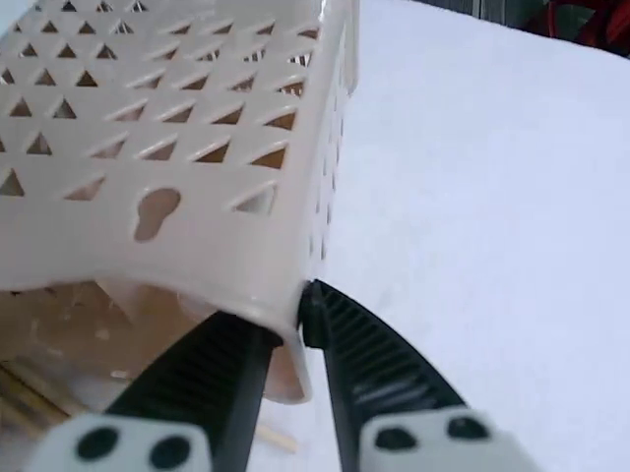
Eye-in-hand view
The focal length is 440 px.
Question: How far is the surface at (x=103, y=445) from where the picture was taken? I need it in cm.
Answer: 7.2

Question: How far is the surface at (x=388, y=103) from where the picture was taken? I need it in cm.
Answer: 29.0

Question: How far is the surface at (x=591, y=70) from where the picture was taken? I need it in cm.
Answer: 32.5

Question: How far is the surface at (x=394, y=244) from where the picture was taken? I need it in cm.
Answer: 25.2

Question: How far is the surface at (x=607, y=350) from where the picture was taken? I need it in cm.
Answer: 24.4

